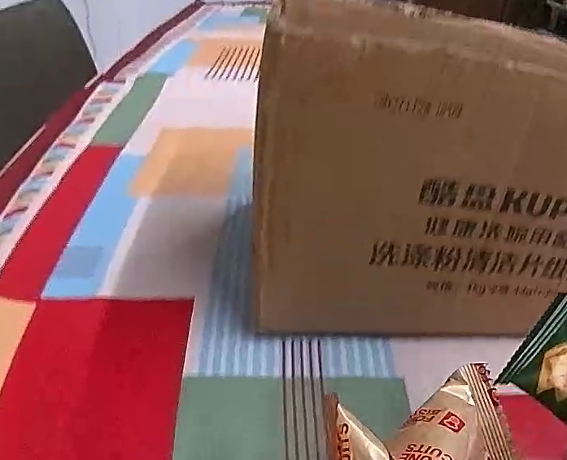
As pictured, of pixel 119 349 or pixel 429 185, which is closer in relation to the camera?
pixel 429 185

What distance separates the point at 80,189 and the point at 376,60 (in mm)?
284

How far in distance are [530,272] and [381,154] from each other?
0.10 meters

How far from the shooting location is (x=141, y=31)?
2000 millimetres

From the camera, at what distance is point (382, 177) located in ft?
0.66

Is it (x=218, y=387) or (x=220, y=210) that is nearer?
(x=218, y=387)

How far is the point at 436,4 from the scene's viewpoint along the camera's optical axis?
92.25 inches

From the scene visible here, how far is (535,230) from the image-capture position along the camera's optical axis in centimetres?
21.1

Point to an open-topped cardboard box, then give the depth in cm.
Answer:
(474, 193), 20.2 cm

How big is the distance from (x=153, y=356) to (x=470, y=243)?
164mm

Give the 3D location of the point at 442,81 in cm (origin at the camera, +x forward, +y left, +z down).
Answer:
(17.5, -5.5, -5.7)

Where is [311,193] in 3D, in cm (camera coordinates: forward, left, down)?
(20.4, -1.1, -1.5)

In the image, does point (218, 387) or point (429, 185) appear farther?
point (218, 387)

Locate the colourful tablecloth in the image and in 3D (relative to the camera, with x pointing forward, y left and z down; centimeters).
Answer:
(76, 436), at (20.2, 10.0, 8.6)

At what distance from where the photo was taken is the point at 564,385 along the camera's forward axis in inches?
4.95

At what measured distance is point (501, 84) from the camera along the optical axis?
17.4 cm

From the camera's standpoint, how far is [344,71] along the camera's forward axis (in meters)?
0.17

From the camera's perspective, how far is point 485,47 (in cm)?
29.9

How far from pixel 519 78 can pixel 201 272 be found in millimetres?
205
